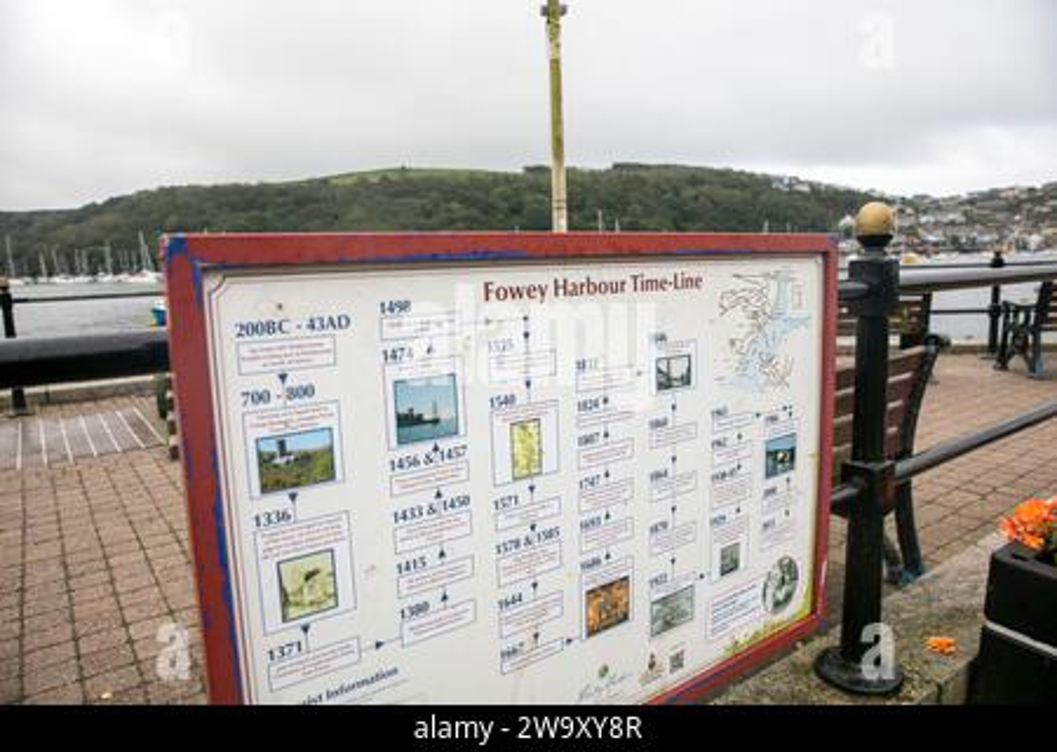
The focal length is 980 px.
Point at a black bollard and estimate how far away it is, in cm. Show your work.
Position in the image: (867, 473)
Edges: (858, 689), (877, 205)
Size in the image = √((877 − 858)² + (689 − 205)²) = 484 px
Actual size ≈ 118.9 cm
Depth = focal length × actual size / size in the image = 980 × 118.9 / 484 = 240.7 cm
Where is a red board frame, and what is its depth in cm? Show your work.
Position in the image: (431, 252)
Edges: (177, 398), (835, 356)
Size in the image = √((835 − 177)² + (398 − 356)²) = 659 px
Actual size ≈ 101.1 cm
Depth = focal length × actual size / size in the image = 980 × 101.1 / 659 = 150.3 cm
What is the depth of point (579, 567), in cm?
188.5
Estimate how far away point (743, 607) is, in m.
2.19
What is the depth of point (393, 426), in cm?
163.5
